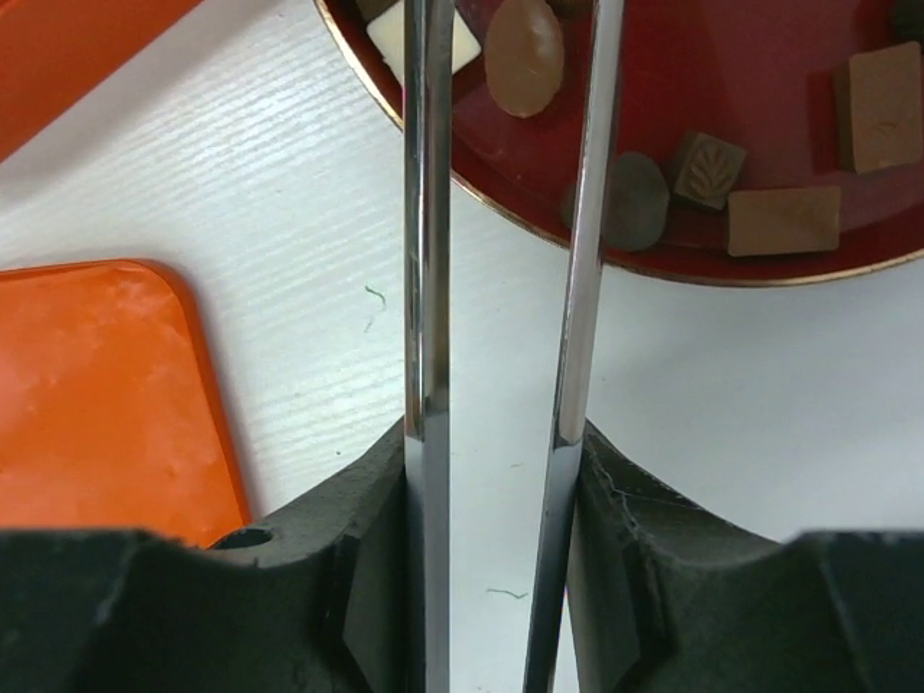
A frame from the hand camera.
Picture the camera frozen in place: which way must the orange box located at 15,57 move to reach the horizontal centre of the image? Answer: Right.
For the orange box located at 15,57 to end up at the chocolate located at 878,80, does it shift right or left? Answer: Right.
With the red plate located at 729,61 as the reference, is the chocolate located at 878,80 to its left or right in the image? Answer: Right.
